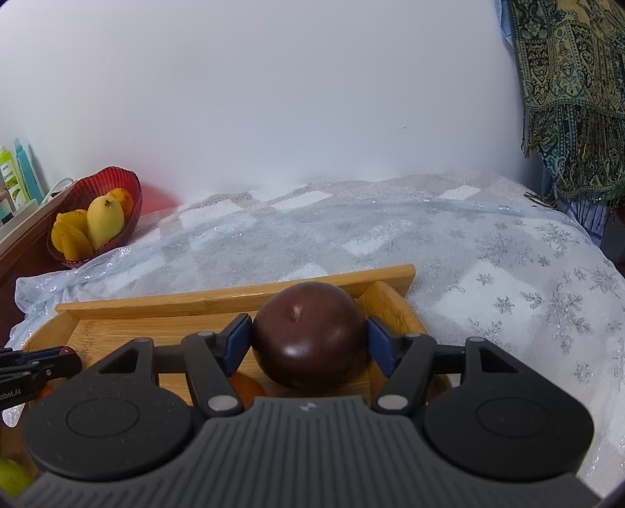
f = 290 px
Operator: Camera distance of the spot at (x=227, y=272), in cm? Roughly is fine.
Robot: Roughly 28cm from the viewpoint.
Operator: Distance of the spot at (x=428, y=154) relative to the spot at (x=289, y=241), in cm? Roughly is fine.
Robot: roughly 32cm
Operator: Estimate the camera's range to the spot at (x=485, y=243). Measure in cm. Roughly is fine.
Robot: Its depth is about 25cm.
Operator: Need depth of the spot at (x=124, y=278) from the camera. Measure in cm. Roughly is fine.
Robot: Somewhere near 31cm.
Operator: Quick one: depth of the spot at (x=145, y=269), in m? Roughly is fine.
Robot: Roughly 0.31m.
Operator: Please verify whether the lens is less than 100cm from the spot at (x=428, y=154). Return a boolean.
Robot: True
